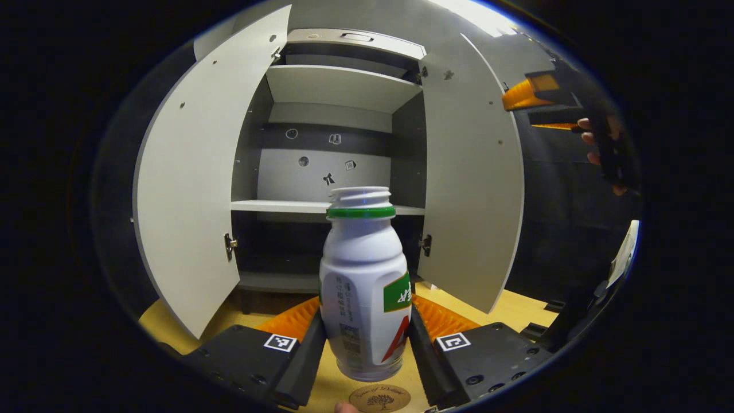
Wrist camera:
[request] The cabinet @ (338, 86) from the white bottle @ (364, 287), distance?
A. 409 mm B. 653 mm
[reply] B.
[request] More than 680 mm between the camera and the cabinet @ (338, 86)?
A. Yes B. No
[reply] B.
[request] Looking at this photo, what's the depth of the white bottle @ (364, 287)?
A. 81 mm B. 50 mm
[reply] A.
